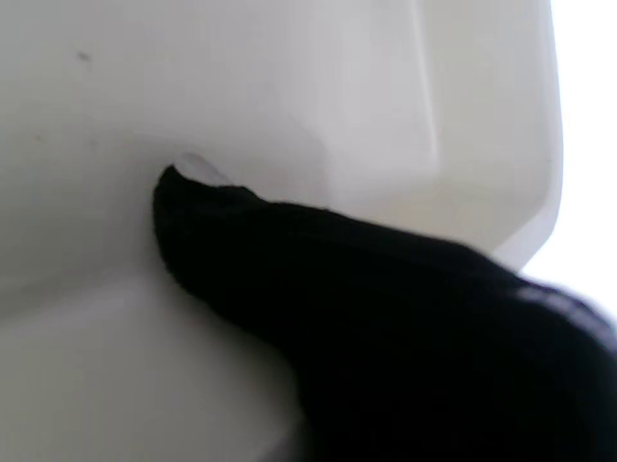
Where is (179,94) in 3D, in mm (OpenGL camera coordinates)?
(-43, 46, -113)

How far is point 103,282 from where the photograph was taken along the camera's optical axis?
10.3 cm

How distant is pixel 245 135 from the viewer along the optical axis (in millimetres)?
132

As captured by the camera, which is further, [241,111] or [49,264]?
[241,111]

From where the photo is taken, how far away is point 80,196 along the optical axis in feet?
0.318

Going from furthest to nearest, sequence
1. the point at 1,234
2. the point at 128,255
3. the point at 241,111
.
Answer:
the point at 241,111
the point at 128,255
the point at 1,234

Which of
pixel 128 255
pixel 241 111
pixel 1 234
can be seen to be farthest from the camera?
pixel 241 111

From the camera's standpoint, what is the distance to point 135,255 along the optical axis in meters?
0.110

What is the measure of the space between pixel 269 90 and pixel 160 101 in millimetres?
45

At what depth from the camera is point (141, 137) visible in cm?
10.7

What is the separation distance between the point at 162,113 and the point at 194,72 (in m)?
0.019

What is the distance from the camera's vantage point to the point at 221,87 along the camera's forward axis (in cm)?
12.3

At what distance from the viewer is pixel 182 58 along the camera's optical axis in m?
0.113

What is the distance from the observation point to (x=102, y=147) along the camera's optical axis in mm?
100

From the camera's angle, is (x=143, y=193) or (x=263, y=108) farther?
(x=263, y=108)

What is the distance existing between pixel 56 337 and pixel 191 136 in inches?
2.98

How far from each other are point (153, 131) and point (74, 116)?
2.3 centimetres

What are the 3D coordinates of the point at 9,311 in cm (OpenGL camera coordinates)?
(-8.4, -2.3, -8.8)

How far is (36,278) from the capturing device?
0.091 metres

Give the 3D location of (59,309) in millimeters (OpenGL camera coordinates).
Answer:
(-74, -24, -95)

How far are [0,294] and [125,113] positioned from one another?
64 mm
